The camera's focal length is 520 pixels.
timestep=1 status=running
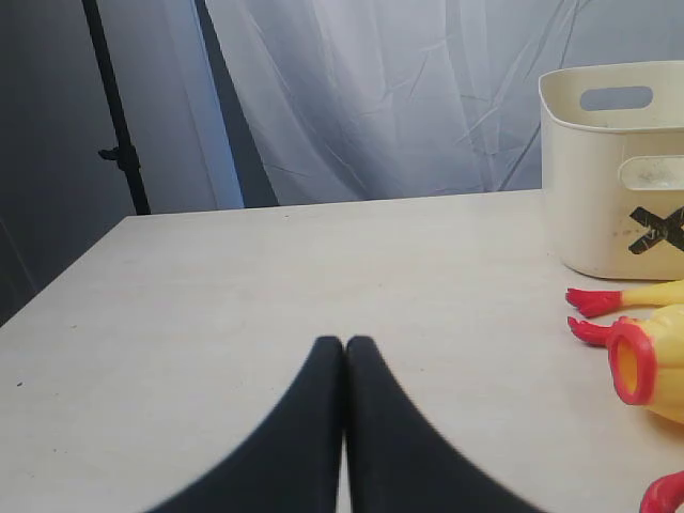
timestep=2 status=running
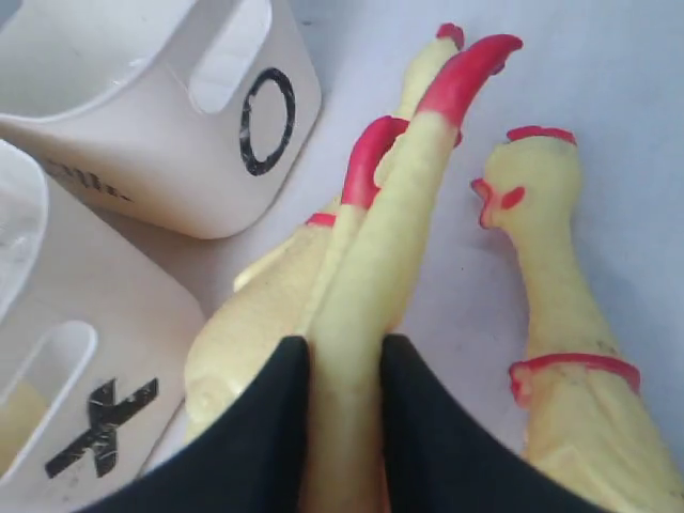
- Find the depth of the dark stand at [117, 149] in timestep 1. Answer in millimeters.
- ~818 millimeters
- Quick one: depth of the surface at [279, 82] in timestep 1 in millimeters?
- ~872 millimeters
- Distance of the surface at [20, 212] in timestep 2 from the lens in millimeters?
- ~412 millimeters
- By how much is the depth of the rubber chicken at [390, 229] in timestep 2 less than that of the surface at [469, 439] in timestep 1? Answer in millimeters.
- 227 millimeters
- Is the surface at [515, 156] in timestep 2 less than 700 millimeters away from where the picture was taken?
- yes
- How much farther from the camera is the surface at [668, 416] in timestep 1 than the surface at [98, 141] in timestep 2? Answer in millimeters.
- 45 millimeters
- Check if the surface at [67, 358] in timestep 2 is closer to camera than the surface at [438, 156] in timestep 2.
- no
